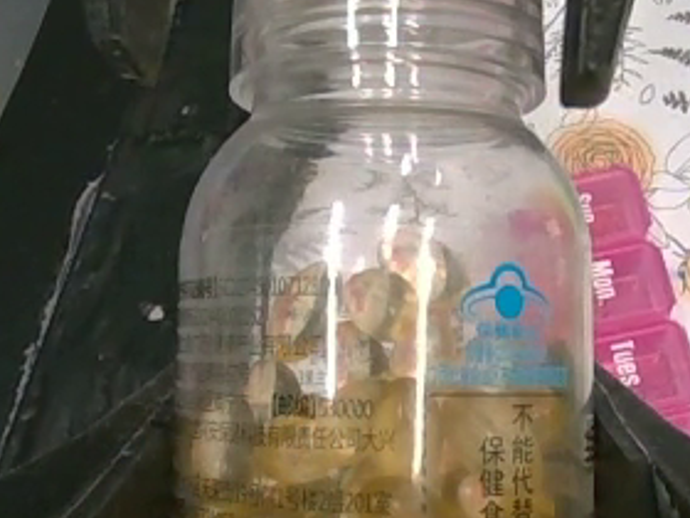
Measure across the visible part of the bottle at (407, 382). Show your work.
Physical span ≈ 4.7 cm
Endpoints: (176, 382), (592, 382)
Apparent span = 592 - 176 = 416 px
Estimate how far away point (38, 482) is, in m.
0.094
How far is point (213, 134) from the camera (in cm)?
38.7
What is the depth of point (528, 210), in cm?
10.5
